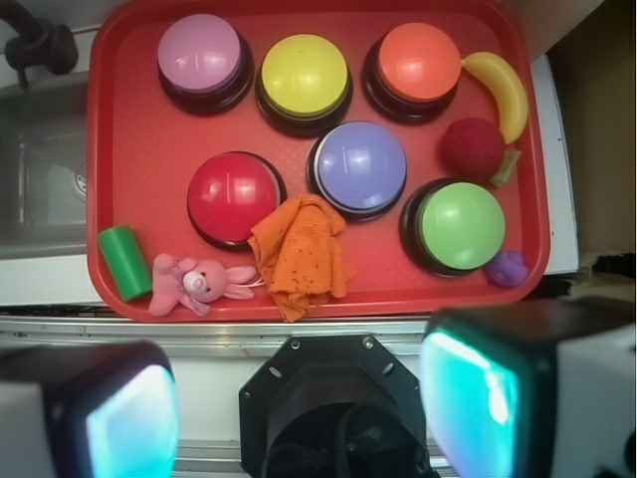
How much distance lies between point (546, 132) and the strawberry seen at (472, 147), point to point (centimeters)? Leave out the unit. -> 11.8
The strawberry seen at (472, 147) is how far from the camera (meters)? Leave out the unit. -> 0.259
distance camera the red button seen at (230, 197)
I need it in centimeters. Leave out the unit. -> 26.6
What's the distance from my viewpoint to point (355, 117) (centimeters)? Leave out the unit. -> 29.9
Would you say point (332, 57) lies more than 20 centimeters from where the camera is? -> Yep
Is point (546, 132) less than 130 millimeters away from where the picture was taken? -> Nope
